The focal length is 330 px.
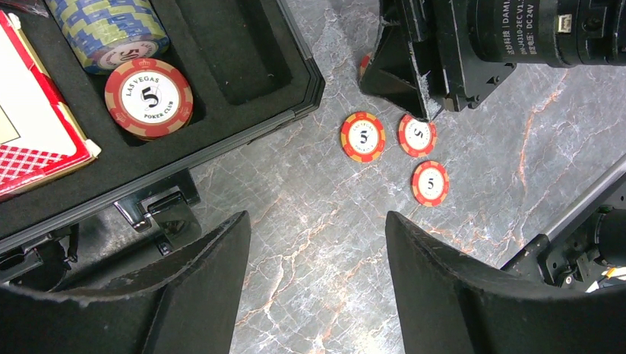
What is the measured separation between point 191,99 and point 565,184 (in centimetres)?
38.9

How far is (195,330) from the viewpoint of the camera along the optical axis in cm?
8.4

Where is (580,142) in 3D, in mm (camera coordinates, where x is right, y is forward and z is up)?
(305, 362, 39)

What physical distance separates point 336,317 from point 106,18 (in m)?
0.23

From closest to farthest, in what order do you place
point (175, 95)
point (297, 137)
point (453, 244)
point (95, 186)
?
point (95, 186), point (175, 95), point (297, 137), point (453, 244)

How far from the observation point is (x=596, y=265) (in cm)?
35.0

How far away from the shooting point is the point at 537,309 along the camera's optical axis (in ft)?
0.15

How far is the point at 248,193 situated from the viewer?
0.23 meters

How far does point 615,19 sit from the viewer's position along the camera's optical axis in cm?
11.6

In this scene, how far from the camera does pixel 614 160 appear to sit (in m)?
0.39

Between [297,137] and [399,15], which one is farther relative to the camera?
[297,137]

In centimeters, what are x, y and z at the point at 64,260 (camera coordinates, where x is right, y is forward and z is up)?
(-12.0, 16.0, -4.0)

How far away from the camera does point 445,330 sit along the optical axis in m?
0.08

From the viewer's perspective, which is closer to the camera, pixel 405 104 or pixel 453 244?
pixel 405 104

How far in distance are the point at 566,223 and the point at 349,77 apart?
0.30 metres

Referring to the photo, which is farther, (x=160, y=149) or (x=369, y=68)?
(x=369, y=68)

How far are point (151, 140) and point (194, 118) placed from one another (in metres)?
0.02

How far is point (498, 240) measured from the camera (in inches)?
12.39

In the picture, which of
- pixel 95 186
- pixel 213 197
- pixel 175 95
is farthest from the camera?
pixel 213 197

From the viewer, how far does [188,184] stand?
0.546ft

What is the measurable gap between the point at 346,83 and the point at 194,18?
0.390 feet

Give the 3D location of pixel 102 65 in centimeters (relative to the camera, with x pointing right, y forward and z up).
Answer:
(-9.9, 15.5, 5.2)

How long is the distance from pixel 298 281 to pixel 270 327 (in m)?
0.04
